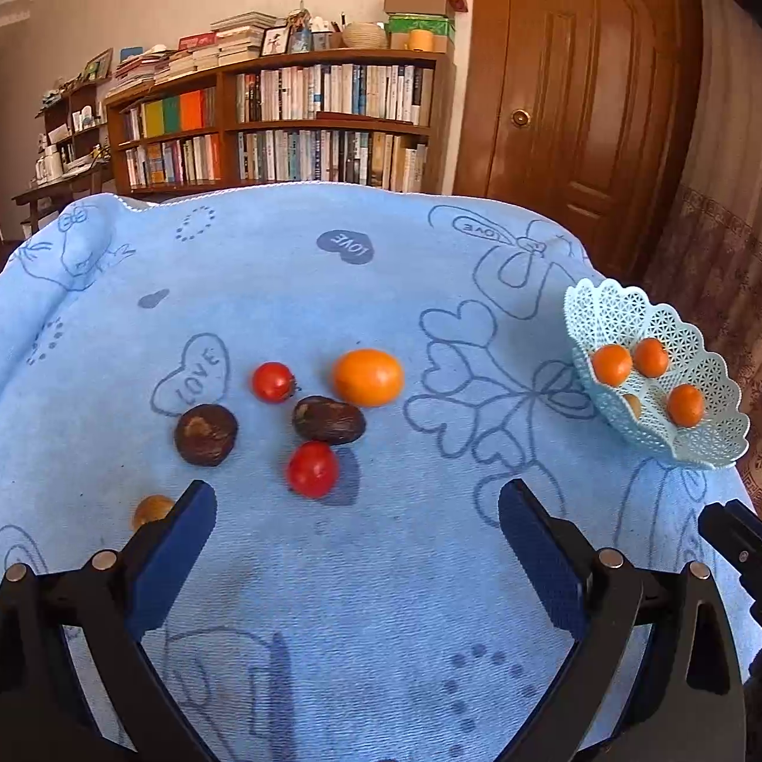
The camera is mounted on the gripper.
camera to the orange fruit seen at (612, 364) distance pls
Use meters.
about 0.236 metres
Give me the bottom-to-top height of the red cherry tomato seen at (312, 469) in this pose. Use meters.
about 0.022 metres
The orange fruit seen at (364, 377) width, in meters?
about 0.044 metres
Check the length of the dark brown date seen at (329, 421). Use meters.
about 0.041 metres
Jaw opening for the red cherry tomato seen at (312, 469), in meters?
about 0.025 metres
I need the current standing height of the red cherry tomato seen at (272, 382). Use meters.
about 0.017 metres
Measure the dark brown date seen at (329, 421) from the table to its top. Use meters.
about 0.026 metres
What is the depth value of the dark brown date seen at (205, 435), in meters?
about 0.186 metres
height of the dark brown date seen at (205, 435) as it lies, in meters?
about 0.019 metres
